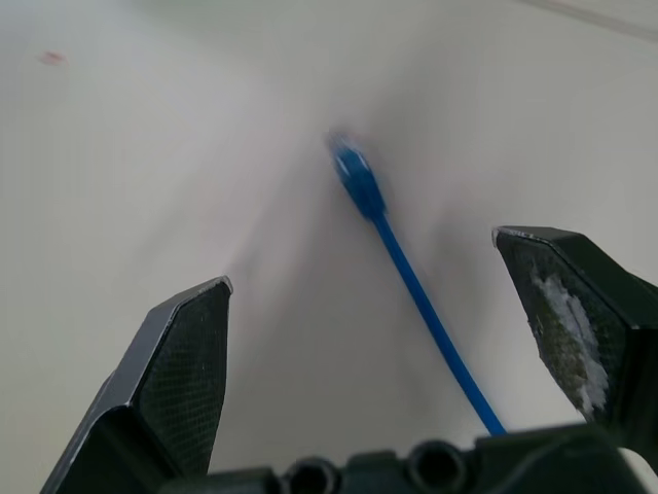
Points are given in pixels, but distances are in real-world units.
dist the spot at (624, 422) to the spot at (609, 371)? 0.8 centimetres.
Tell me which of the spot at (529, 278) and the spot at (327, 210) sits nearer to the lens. The spot at (529, 278).
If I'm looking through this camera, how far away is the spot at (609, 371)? 6.3 centimetres.
